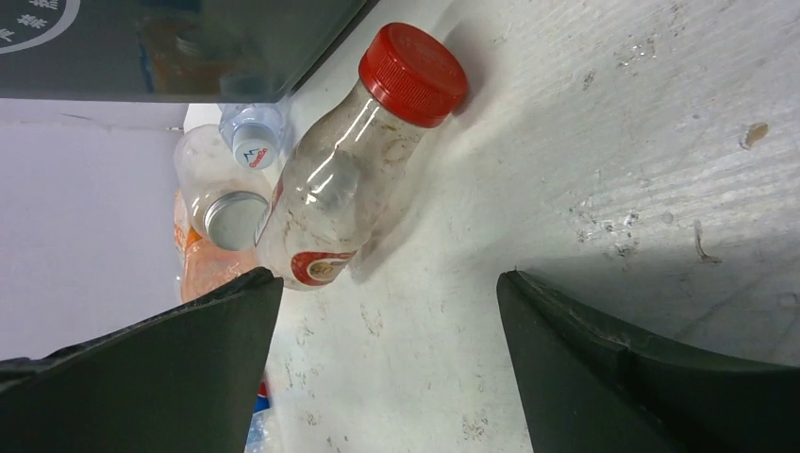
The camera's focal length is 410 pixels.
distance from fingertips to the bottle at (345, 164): 5.1 cm
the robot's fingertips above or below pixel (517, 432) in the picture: above
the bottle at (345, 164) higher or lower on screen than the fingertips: higher
